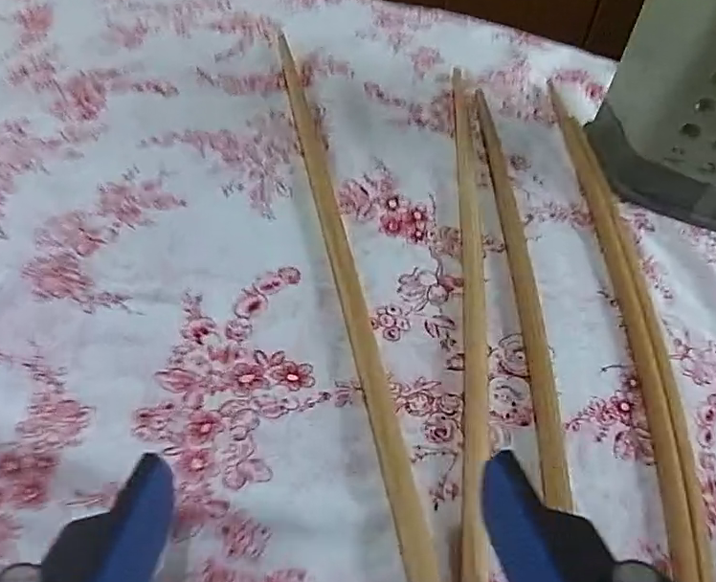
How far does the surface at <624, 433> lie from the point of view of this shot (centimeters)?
17.3 centimeters from the camera.

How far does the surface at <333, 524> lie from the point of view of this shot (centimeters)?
14.1 centimeters from the camera.

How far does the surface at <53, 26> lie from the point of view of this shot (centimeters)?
27.7 centimeters from the camera.

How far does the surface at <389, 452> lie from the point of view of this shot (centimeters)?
15.5 centimeters from the camera.

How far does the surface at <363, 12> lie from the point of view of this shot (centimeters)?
32.6 centimeters from the camera.

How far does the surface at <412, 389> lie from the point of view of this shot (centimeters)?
17.1 centimeters from the camera.

